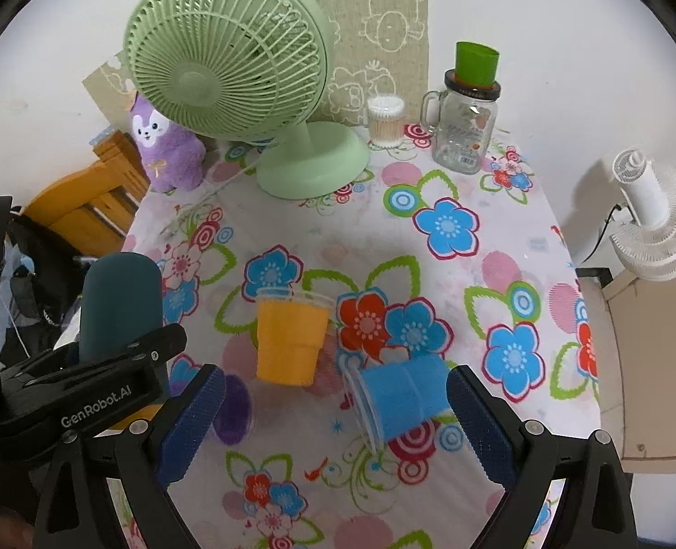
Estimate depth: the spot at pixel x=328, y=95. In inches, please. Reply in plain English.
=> Somewhere near 15.7 inches.
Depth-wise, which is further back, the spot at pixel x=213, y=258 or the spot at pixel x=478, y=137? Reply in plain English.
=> The more distant is the spot at pixel x=213, y=258.
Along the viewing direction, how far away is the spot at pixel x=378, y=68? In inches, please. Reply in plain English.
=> Depth: 13.7 inches.
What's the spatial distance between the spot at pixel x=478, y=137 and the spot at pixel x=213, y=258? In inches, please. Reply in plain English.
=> Just about 15.1 inches.
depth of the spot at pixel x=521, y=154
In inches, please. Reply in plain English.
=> Depth: 14.6 inches.
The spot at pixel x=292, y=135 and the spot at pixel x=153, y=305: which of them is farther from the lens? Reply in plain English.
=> That would be the spot at pixel x=292, y=135.
